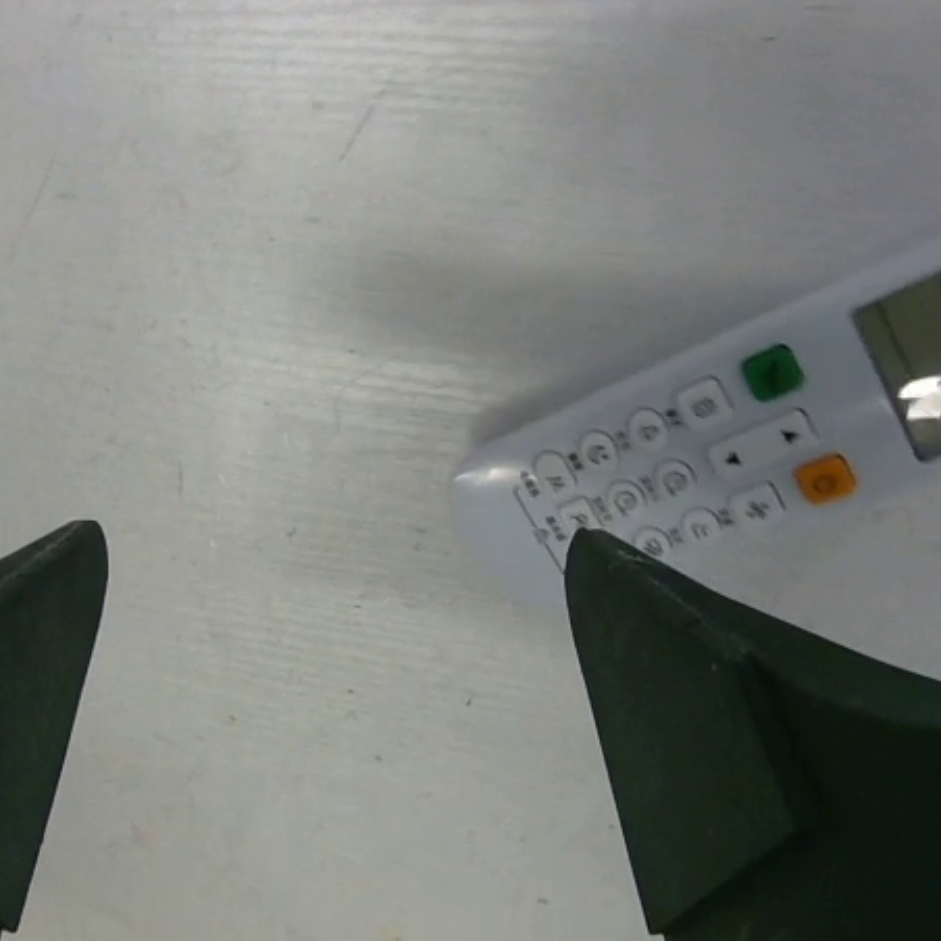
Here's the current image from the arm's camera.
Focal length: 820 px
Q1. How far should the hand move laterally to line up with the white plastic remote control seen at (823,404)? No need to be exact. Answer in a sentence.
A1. I need to move sideways to line up with the white plastic remote control seen at (823,404), and the move is 10 cm right.

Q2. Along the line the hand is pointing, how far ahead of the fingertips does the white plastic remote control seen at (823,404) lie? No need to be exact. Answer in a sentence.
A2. The forward offset of the white plastic remote control seen at (823,404) from the gripper's fingertips along the tool axis is 3 cm.

